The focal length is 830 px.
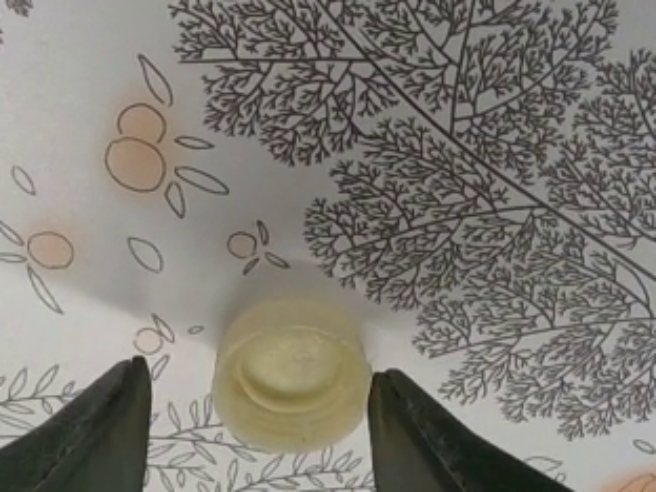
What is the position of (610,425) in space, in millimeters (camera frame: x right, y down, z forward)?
(60, 38, 179)

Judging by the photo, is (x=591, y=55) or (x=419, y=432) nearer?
(x=419, y=432)

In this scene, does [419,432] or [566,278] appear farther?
[566,278]

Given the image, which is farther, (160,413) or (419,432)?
(160,413)

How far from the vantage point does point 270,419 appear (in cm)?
16.0

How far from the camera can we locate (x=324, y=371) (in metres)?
0.160

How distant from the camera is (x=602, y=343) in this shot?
0.169m

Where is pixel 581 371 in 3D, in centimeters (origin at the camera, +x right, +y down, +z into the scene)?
(5.1, 2.6, 17.2)

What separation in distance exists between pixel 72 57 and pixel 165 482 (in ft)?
0.311

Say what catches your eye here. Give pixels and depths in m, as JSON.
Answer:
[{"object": "pale yellow cap", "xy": [289, 369], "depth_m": 0.159}]

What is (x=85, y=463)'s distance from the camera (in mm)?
95

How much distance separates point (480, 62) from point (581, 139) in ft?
0.078

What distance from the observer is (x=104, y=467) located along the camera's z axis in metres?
0.105

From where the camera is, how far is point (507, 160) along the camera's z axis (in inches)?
5.88

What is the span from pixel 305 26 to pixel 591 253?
0.069 metres

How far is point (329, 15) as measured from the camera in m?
0.135

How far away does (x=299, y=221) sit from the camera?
152 millimetres

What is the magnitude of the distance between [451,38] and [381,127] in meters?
0.018
